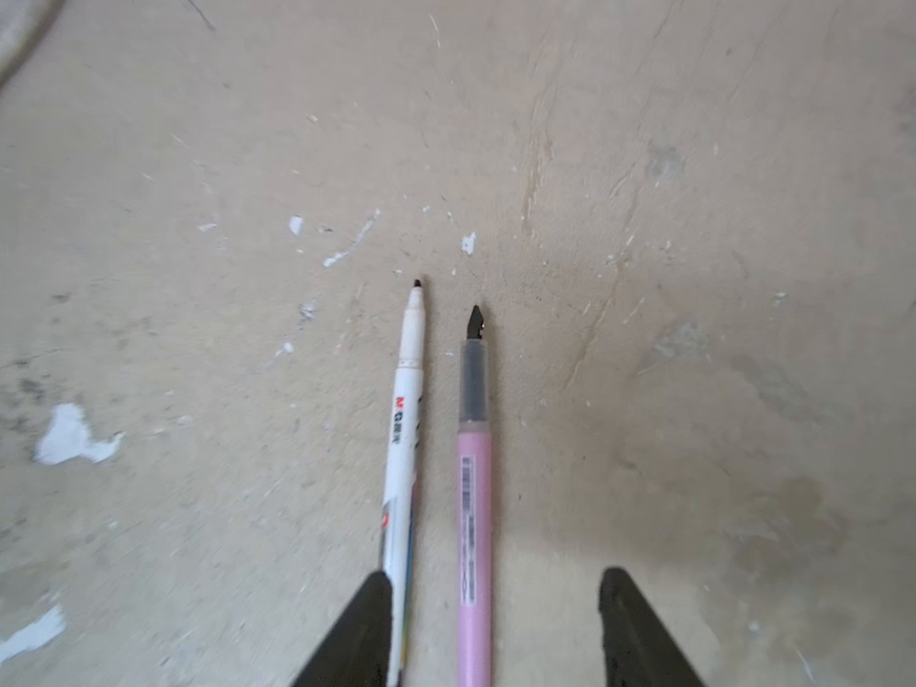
Left or right: where is the white marker at x=403, y=449 relative to the jaws?
Answer: Left.
Is the lilac-pink pen at x=473, y=537 at a distance of less than 3.3 cm from the tips of the gripper fingers? Reply YES or NO.
Answer: NO.
What is the projected distance from the fingertips to the white marker at x=403, y=449 along the approach direction? Report lengths in cm. Roughly is fine.
Answer: Roughly 7 cm.
